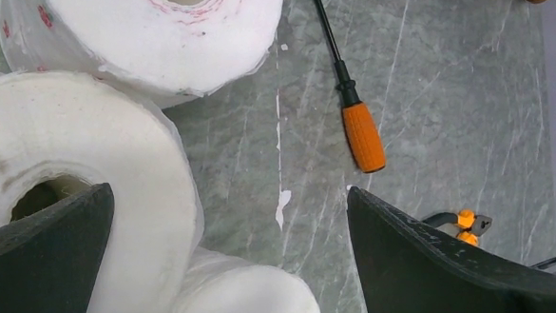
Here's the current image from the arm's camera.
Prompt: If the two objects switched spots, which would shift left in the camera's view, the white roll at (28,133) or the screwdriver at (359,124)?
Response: The screwdriver.

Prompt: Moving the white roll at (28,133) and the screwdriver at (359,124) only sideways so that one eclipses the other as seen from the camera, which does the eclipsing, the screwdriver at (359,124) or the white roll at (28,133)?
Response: The white roll.

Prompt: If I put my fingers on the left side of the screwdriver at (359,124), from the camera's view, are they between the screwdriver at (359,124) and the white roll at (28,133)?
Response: Yes.

